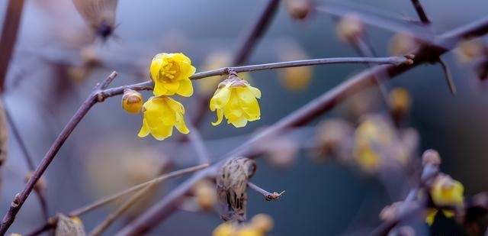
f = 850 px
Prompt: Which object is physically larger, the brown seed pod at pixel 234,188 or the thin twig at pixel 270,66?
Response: The thin twig is physically larger.

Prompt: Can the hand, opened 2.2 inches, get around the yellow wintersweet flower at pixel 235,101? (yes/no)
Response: yes

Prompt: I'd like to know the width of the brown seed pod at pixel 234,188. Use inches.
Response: 0.6 inches wide.

